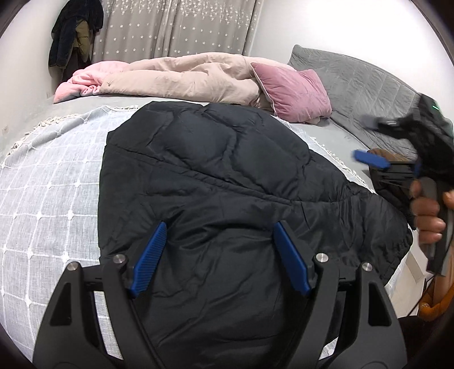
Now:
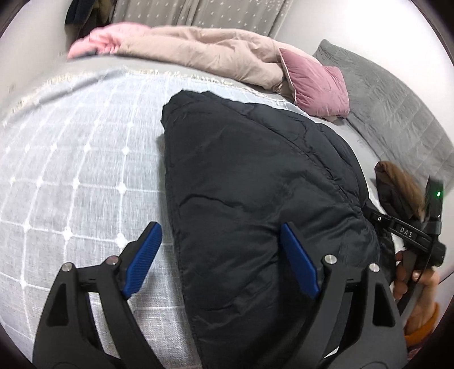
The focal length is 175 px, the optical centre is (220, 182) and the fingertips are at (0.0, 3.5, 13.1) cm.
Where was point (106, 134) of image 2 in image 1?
[94, 170]
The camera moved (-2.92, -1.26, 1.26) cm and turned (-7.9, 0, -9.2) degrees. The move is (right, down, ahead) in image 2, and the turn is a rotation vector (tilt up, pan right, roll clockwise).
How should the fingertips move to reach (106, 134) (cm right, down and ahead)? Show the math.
Match in image 1: (94, 170)
Lens distortion: too large to triangulate
Depth by eye: about 20.6 cm
Right of the camera: about -16.3 cm
Down from the camera: about -6.9 cm
Offset = (right, down, depth) - fingertips = (-16.3, -6.9, 20.6) - (0.0, 3.5, 13.1) = (-16.3, -10.4, 7.5) cm
Between the fingers? no
